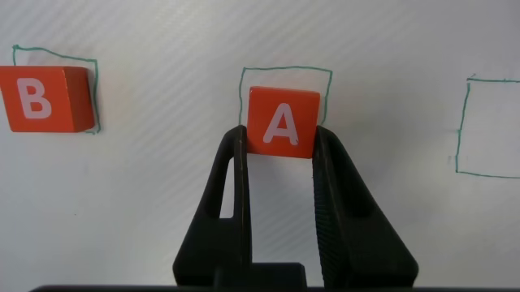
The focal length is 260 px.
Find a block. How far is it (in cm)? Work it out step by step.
Position in the image: (45, 94)
Edges: (47, 66), (47, 131)
Span in pixels = 131 - 66 = 65 px
Actual span: about 2.9 cm
Depth = focal length * actual span / span in pixels = 260 * 2.9 / 65 = 11.6 cm
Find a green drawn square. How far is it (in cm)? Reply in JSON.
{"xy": [17, 48], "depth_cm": 12.3}
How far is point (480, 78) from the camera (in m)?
0.123
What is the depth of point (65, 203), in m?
0.143
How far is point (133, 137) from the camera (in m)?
0.133
